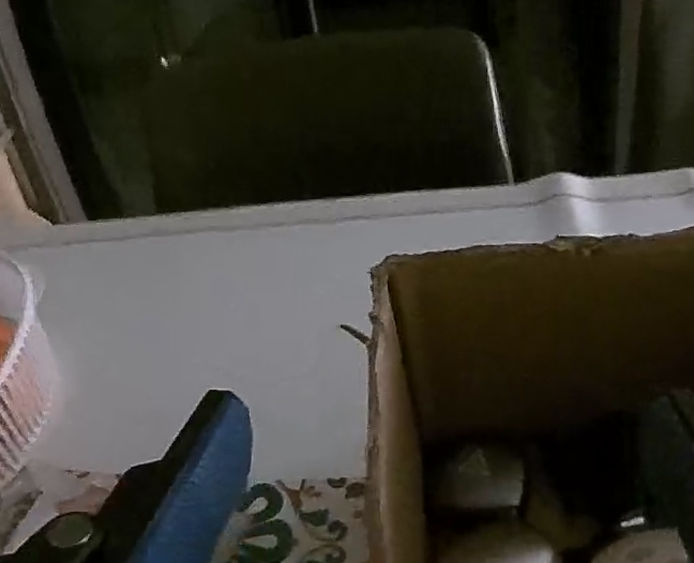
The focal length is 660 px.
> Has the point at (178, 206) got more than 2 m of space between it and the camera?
No.
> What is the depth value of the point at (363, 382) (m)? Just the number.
0.433
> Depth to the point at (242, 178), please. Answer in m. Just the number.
0.663
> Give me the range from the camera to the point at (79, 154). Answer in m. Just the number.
1.720
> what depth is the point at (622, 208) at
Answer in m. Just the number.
0.521
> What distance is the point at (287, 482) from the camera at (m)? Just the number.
0.382
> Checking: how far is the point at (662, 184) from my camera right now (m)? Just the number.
0.535
